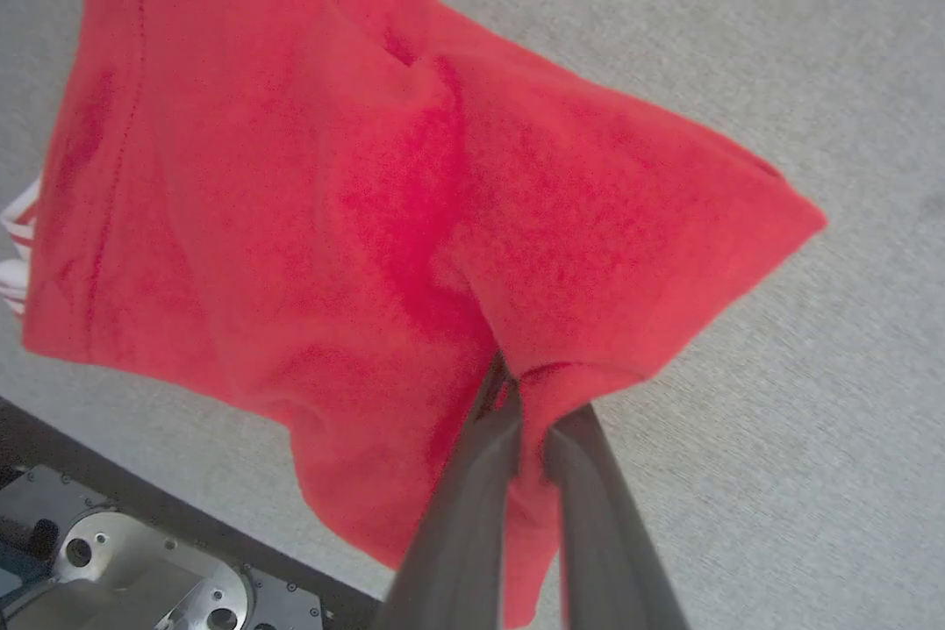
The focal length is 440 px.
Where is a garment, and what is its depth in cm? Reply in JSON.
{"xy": [296, 288], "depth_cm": 13.6}
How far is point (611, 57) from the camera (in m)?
0.166
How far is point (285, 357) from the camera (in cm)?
13.8
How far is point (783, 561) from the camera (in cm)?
19.6
